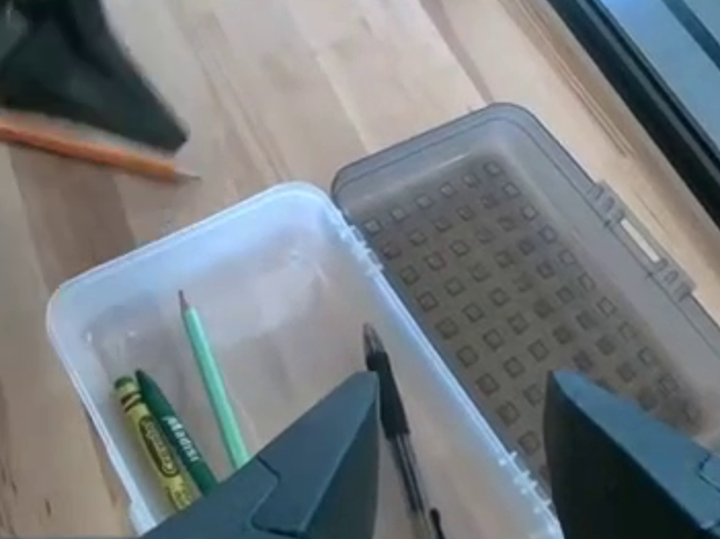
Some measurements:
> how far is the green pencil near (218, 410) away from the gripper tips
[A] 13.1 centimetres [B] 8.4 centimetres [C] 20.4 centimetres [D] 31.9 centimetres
C
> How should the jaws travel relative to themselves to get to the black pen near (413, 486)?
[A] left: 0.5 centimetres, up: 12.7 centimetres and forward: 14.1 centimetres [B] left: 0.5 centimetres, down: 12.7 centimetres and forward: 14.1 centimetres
B
